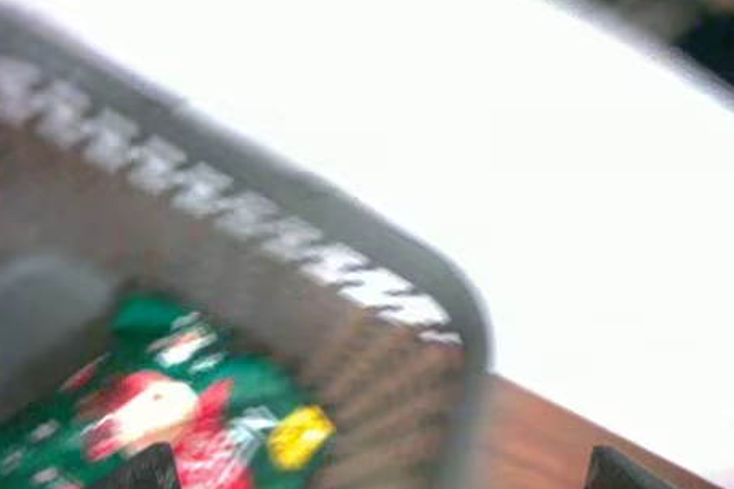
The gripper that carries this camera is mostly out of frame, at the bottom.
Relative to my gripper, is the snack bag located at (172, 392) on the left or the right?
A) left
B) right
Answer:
A) left
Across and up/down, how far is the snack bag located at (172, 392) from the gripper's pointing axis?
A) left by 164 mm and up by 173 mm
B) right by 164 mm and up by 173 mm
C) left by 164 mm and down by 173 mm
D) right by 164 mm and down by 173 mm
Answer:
C) left by 164 mm and down by 173 mm
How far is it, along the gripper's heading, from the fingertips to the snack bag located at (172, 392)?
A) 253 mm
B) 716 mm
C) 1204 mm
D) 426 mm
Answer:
A) 253 mm
